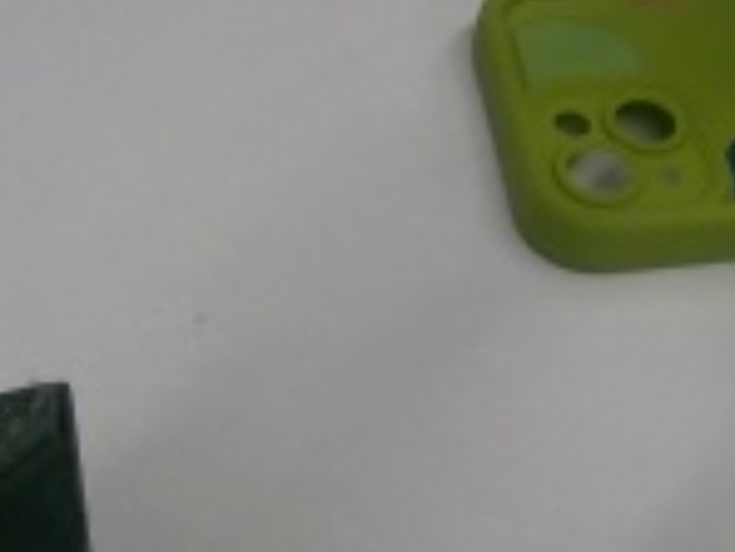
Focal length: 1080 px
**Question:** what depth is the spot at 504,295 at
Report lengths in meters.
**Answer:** 0.203

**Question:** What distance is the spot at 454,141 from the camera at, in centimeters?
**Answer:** 22.7

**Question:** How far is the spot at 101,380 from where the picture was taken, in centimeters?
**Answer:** 19.2

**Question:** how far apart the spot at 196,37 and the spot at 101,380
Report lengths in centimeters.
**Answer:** 8.9

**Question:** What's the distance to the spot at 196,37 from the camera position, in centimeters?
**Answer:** 24.6

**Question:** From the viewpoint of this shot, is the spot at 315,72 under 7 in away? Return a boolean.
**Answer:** False

